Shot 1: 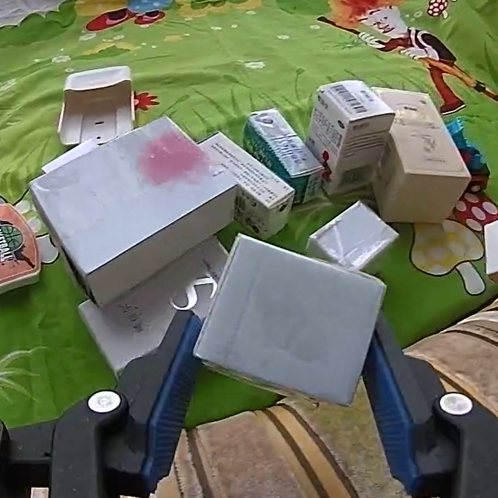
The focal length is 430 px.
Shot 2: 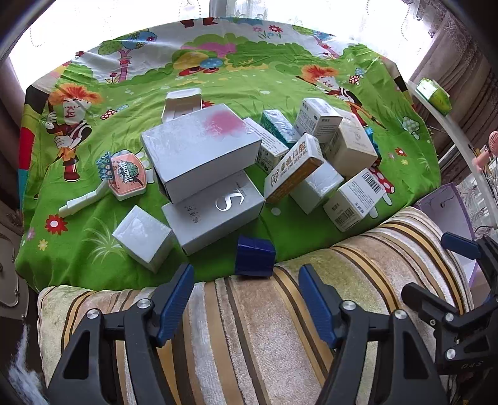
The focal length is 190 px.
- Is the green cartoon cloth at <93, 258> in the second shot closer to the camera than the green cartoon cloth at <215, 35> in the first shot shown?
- Yes
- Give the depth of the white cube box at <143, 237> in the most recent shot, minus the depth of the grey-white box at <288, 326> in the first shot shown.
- 0.032 meters
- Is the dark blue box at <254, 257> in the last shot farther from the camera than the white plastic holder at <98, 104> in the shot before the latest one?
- No
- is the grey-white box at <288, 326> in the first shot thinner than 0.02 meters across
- No
